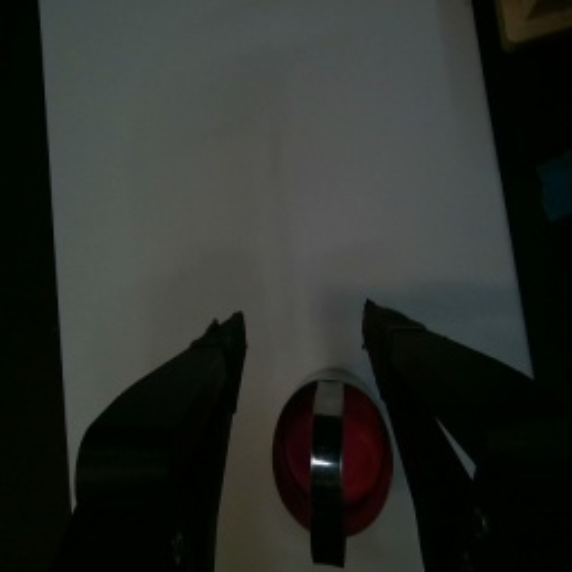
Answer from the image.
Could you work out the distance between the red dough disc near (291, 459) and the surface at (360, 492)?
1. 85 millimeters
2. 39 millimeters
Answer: 2
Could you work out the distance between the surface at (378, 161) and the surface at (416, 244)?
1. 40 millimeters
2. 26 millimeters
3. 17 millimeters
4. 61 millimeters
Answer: 1
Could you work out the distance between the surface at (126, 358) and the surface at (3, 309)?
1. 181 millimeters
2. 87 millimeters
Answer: 2
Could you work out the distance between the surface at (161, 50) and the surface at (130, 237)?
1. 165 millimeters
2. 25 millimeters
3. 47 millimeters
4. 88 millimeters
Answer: 4
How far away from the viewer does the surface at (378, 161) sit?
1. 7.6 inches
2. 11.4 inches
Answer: 1
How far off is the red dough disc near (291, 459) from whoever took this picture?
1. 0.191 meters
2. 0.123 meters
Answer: 1
